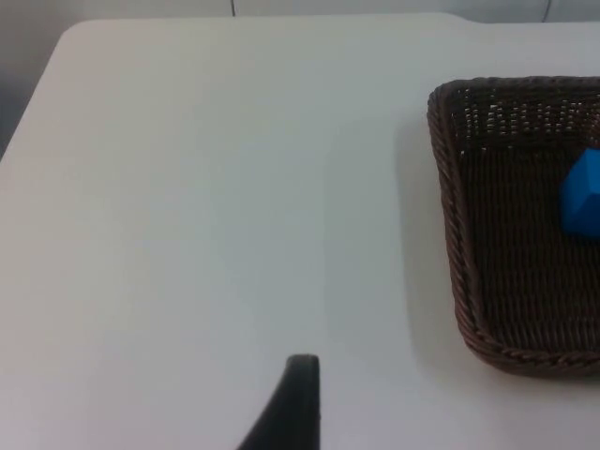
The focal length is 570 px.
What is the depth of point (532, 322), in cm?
43.9
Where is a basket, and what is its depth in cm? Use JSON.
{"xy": [451, 216], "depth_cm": 43.1}
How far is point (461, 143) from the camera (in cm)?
55.2
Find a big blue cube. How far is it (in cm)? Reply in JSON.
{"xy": [582, 191], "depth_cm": 45.8}
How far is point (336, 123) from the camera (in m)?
0.603
